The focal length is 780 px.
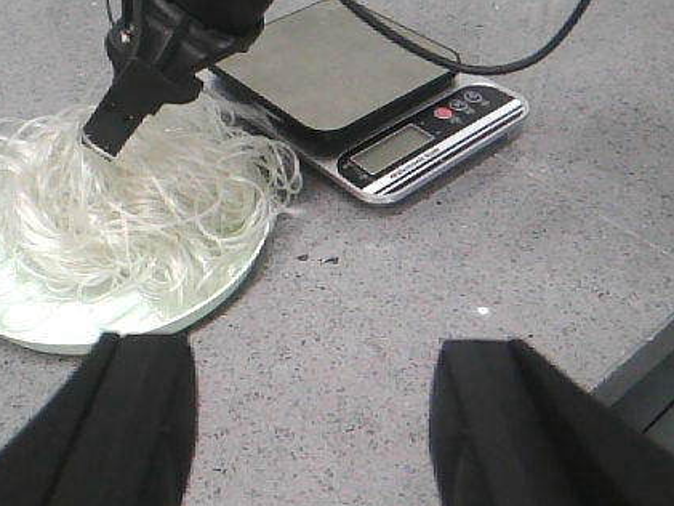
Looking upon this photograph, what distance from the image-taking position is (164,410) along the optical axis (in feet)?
0.31

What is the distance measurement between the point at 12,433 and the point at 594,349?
28.1cm

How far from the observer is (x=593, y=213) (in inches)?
18.39

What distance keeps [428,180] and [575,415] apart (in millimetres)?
386

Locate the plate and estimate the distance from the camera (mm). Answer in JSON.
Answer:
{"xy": [13, 313], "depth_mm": 407}

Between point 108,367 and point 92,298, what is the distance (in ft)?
1.04

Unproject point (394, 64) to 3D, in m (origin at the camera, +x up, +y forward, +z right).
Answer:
(0.128, 0.528, 0.039)

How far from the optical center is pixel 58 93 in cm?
58.4

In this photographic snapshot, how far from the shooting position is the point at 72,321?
0.40 m

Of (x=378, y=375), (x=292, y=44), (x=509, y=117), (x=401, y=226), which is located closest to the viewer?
(x=378, y=375)

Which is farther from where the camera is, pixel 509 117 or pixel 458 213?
pixel 509 117

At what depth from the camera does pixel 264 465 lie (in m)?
0.35

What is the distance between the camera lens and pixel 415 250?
44.9cm

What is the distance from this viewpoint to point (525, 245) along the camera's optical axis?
450 millimetres

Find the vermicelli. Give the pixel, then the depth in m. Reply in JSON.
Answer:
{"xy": [127, 204], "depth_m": 0.398}

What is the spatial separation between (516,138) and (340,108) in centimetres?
12.3

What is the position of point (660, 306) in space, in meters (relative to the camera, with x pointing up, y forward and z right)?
(-0.027, 0.415, 0.167)

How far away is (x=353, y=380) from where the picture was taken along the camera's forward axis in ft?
1.27

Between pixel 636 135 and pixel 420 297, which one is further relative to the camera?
pixel 636 135
